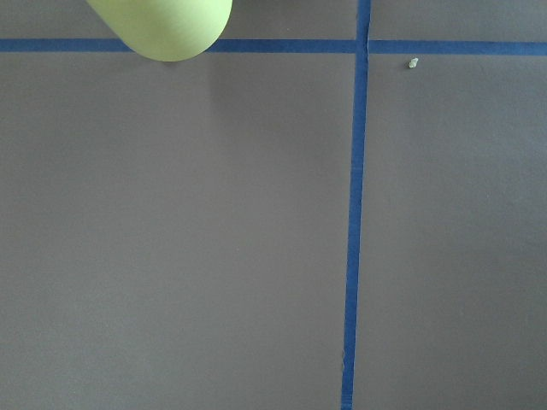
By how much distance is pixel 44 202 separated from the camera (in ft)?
1.083

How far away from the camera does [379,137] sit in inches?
12.38

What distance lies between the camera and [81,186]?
327 mm

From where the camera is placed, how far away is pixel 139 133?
1.047 ft

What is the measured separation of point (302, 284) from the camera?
33.5 cm

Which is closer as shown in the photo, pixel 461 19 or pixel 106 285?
pixel 461 19

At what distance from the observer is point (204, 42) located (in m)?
0.224

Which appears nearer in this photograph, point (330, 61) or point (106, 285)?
point (330, 61)

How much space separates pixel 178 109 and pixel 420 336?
0.276 metres

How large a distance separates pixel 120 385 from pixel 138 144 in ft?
0.703

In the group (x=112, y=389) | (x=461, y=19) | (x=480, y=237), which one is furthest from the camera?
(x=112, y=389)

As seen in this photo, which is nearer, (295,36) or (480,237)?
(295,36)

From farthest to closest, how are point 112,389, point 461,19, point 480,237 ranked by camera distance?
point 112,389 > point 480,237 > point 461,19

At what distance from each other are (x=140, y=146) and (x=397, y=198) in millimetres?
212

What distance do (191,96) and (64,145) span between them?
0.368ft

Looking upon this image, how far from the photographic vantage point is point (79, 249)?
0.336 meters

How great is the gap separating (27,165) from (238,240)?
7.21 inches

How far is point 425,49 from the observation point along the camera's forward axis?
30.3cm

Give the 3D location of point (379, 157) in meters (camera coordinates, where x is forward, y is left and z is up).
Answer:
(0.317, -0.084, 0.040)

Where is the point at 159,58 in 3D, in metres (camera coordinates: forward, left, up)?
(0.231, 0.066, 0.087)

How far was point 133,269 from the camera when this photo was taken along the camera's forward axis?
0.337 m

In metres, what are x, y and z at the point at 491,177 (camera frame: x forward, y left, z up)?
(0.317, -0.174, 0.024)

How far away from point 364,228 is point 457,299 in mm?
100
